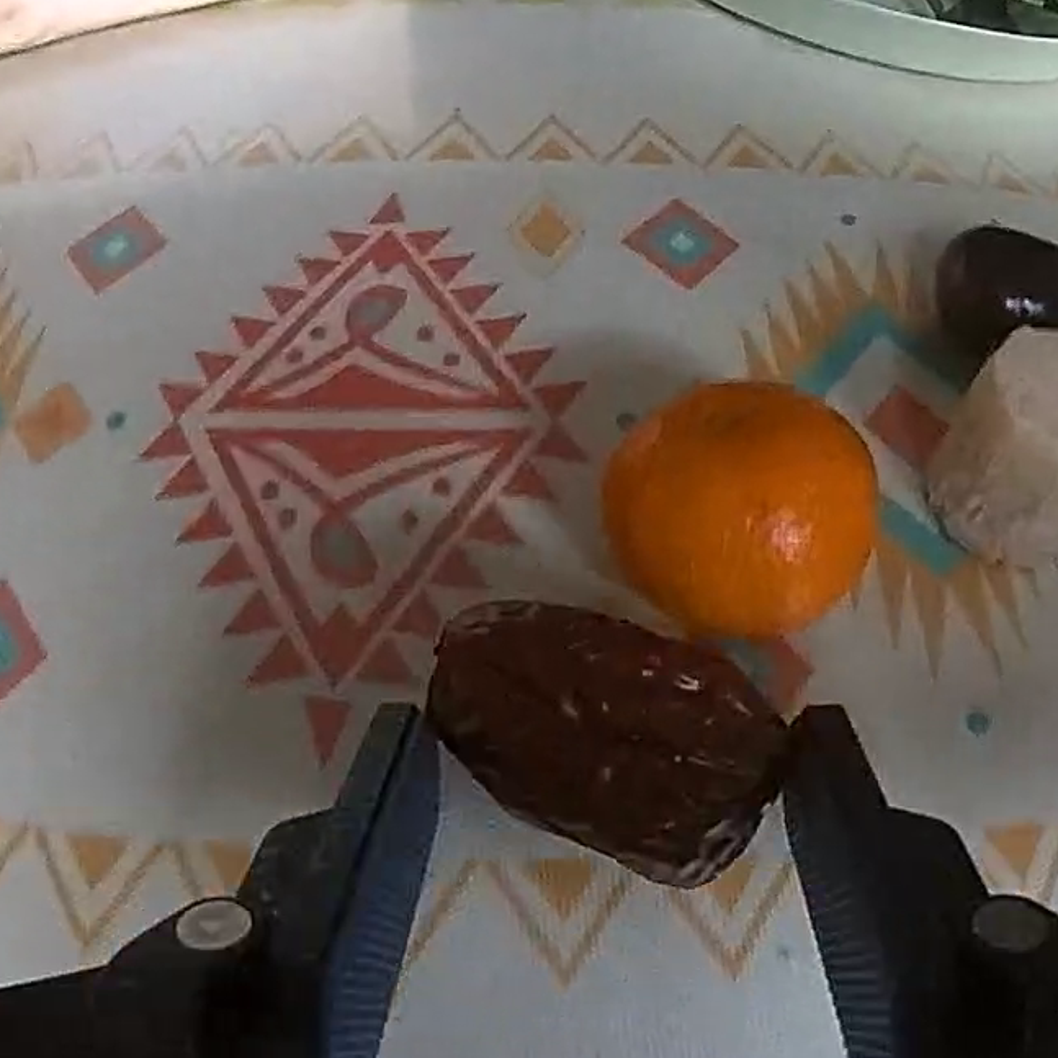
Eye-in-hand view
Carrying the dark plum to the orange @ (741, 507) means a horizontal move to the left in the frame.
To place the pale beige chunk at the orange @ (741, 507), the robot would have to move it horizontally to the left in the image.
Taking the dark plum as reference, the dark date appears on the left side in the photo.
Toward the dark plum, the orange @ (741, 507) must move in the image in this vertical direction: up.
